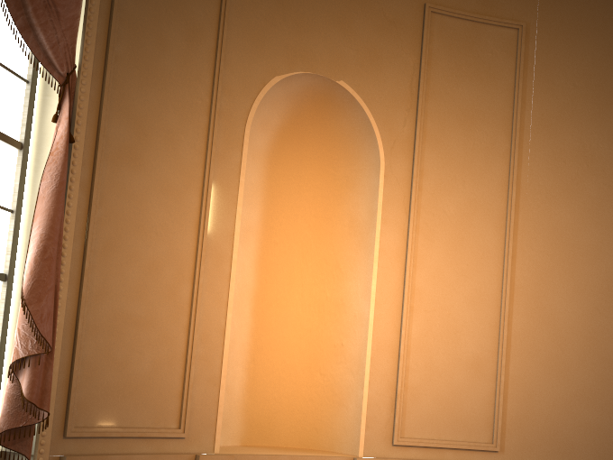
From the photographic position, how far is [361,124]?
16.7 feet

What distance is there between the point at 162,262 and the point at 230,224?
482mm

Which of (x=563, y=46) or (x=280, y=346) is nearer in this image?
(x=280, y=346)

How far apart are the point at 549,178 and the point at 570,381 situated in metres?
1.33

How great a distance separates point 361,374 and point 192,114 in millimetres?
1811

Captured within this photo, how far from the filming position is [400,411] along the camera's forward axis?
4.79 metres

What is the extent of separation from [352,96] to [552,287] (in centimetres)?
176

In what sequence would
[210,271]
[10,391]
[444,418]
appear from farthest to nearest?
[444,418]
[210,271]
[10,391]

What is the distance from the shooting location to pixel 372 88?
5065 mm

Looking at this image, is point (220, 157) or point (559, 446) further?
point (559, 446)

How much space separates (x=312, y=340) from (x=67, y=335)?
177 centimetres

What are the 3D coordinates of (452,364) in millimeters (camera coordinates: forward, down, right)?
(4942, 846, 922)

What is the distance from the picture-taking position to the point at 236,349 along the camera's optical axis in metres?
4.85

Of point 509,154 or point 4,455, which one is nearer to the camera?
point 4,455

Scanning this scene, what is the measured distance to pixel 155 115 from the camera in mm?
4208

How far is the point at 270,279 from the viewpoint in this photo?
5.09 meters

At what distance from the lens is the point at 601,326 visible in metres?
5.03

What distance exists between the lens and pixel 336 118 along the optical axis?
5183 mm

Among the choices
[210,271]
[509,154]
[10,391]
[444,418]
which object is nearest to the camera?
[10,391]

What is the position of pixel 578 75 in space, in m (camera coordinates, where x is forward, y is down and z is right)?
(5.36, -1.02, 1.81)

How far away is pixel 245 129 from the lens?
4.58 meters

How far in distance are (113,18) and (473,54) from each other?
7.89ft

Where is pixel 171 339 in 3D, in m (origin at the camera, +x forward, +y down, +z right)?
(4.16, 0.57, -0.70)
